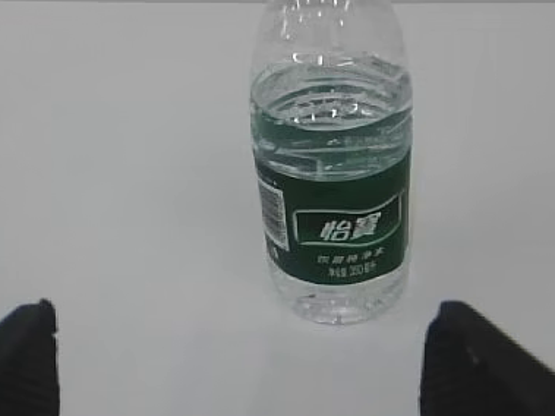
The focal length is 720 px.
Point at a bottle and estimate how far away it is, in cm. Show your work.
Pixel: (333, 136)
Edges: (249, 105), (412, 105)
Apparent size = 412 - 249 = 163 px
Real size ~ 6.0 cm
Depth = focal length * real size / apparent size = 720 * 6.0 / 163 = 26.5 cm
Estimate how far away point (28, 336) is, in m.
0.104
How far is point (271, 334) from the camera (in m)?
0.313
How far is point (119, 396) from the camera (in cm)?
29.7
